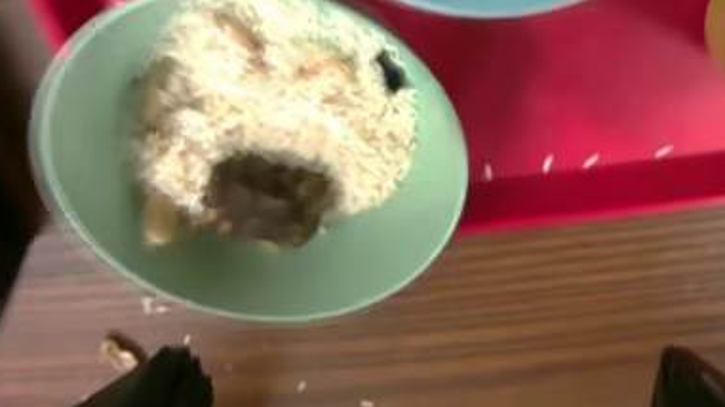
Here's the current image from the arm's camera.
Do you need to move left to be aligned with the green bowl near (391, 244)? yes
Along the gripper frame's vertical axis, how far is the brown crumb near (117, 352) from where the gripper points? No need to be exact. down 0.13 metres
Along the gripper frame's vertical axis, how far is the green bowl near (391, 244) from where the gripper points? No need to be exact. down 0.04 metres
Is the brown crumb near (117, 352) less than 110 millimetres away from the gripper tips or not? no
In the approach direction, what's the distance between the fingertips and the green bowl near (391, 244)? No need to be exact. approximately 0.10 metres
